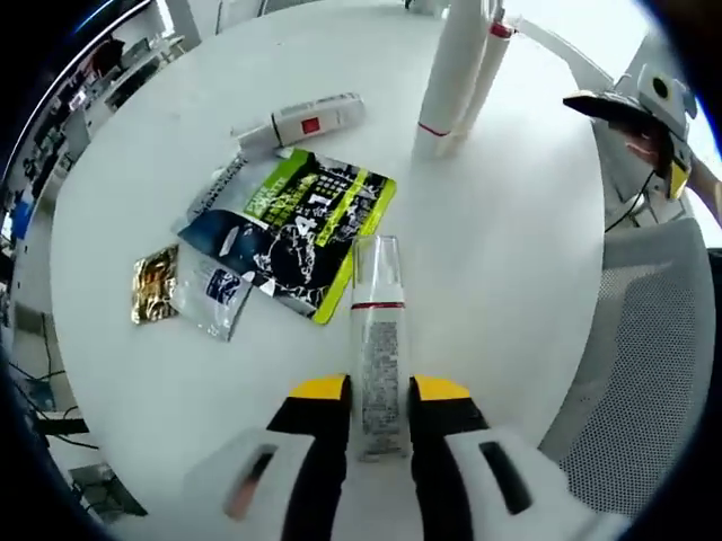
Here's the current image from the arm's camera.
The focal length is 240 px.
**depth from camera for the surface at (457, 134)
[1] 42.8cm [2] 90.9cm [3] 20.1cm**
[3]

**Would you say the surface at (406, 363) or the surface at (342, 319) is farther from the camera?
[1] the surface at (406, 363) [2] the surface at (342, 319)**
[2]

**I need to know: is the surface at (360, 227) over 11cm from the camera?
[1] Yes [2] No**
[1]

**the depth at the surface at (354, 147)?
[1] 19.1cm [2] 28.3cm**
[1]

